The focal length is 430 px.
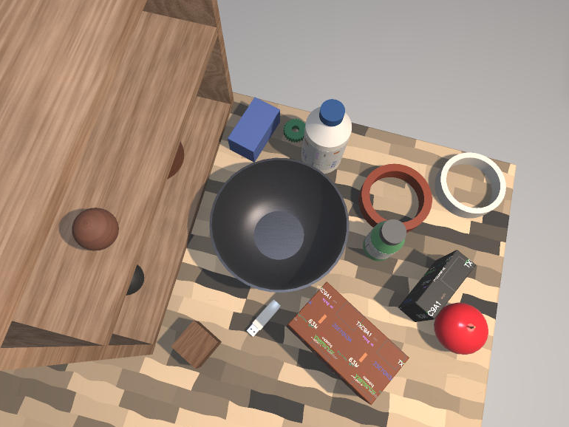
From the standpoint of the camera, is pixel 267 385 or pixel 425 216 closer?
pixel 267 385

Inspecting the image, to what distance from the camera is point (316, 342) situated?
0.484m

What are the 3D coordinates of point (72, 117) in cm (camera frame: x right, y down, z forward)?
(-13.3, -6.1, 26.8)

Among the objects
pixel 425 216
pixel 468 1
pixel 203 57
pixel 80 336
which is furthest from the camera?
pixel 468 1

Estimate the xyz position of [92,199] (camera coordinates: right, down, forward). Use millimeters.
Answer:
(-191, -14, 424)

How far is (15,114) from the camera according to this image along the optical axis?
268 millimetres

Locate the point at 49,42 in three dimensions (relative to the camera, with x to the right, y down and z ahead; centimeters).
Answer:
(-15.6, -11.4, 28.3)

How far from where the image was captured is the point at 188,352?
51.3 cm

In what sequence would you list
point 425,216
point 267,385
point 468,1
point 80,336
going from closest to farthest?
1. point 80,336
2. point 267,385
3. point 425,216
4. point 468,1

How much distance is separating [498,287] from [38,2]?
1.963 ft

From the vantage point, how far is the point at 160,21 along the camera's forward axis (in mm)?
486

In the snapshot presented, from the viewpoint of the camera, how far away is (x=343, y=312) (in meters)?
0.494

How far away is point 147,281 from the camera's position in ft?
1.849

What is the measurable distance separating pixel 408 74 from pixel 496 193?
39.67 inches

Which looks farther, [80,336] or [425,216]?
[425,216]

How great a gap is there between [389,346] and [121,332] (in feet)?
1.090

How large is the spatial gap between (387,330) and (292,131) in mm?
311

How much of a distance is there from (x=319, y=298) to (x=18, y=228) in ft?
1.086

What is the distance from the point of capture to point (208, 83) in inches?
23.77

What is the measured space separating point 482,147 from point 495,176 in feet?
2.946

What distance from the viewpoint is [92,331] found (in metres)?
0.388

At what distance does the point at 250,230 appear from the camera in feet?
1.950
